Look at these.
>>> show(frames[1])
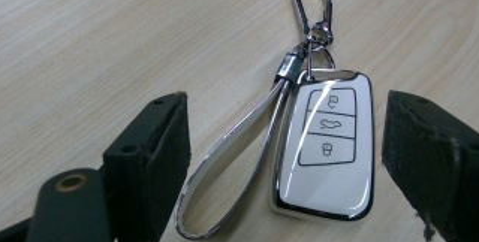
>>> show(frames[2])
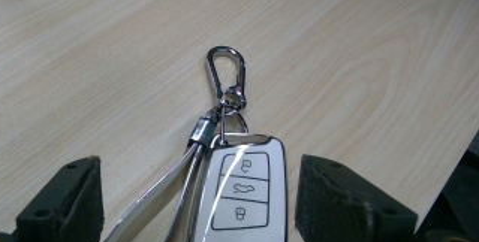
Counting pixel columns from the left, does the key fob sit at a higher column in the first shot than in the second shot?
Yes

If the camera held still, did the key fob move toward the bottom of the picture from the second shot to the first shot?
No

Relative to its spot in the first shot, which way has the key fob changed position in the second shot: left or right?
Left

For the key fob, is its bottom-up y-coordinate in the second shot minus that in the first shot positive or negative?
Negative

